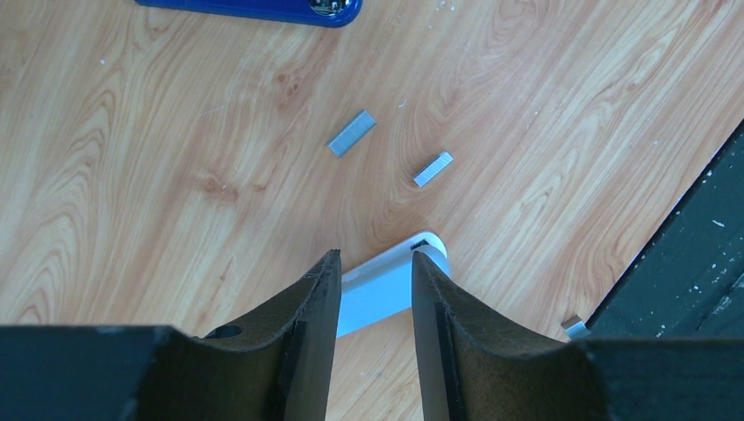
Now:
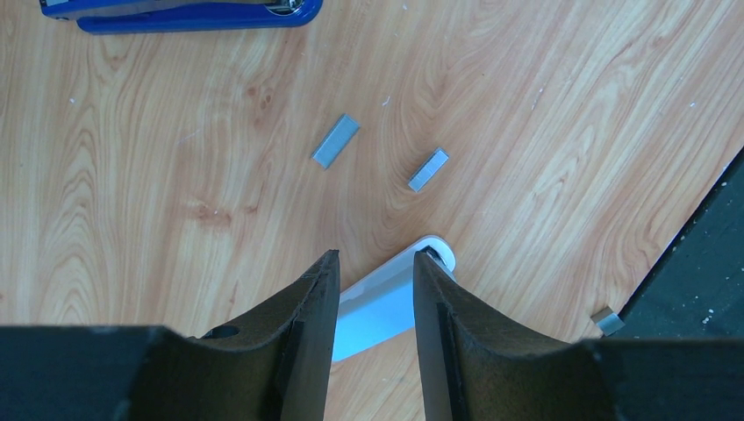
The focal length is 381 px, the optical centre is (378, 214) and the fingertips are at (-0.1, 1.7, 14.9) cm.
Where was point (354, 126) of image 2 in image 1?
[371, 122]
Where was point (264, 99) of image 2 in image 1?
[291, 87]
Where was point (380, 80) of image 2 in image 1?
[400, 85]
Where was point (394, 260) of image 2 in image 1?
[389, 251]
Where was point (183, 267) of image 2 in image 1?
[179, 238]
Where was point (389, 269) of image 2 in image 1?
[384, 259]
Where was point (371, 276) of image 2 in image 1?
[366, 265]
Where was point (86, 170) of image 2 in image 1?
[99, 130]
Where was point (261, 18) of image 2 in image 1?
[303, 15]
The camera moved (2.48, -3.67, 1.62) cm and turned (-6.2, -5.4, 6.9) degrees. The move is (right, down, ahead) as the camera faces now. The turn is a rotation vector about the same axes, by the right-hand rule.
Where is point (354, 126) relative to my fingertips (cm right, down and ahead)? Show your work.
In image 1: (371, 122)
Lens distortion: small
With the camera's turn undone = (371, 122) rotated by (6.2, 5.4, -6.9) degrees = (393, 76)
Disparity in y = 76 - 126 = -50 px
Pixels from centre = 76 - 214 = -138 px
Depth = (focal length × move down - pixels from centre × move ahead) / disparity = (381 × (-3.67) - (-138) × 1.62) / (-50) = (-1398.27 - (-223.56)) / (-50) = -1174.71 / (-50) = 23.5 cm
Right of the camera = (x - centre x) × depth / focal length = (354 - 378) × 23.5 / 381 = -1.5 cm
Down from the camera = (y - centre y) × depth / focal length = (126 - 214) × 23.5 / 381 = -5.4 cm
Offset = (right, down, depth) - fingertips = (-1.5, -5.4, 23.5) - (-0.1, 1.7, 14.9) = (-1.4, -7.1, 8.6) cm
Between the fingers? no
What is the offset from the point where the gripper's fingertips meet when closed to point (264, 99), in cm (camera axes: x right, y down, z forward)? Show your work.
In image 1: (291, 87)
Lens distortion: small
With the camera's turn undone = (291, 87) rotated by (6.2, 5.4, -6.9) degrees = (308, 52)
Disparity in y = 52 - 99 = -47 px
Pixels from centre = 52 - 214 = -162 px
Depth = (focal length × move down - pixels from centre × move ahead) / disparity = (381 × (-3.67) - (-162) × 1.62) / (-47) = (-1398.27 - (-262.44)) / (-47) = -1135.83 / (-47) = 24.2 cm
Right of the camera = (x - centre x) × depth / focal length = (264 - 378) × 24.2 / 381 = -7.2 cm
Down from the camera = (y - centre y) × depth / focal length = (99 - 214) × 24.2 / 381 = -7.3 cm
Offset = (right, down, depth) - fingertips = (-7.2, -7.3, 24.2) - (-0.1, 1.7, 14.9) = (-7.1, -9.0, 9.3) cm
Between the fingers? no
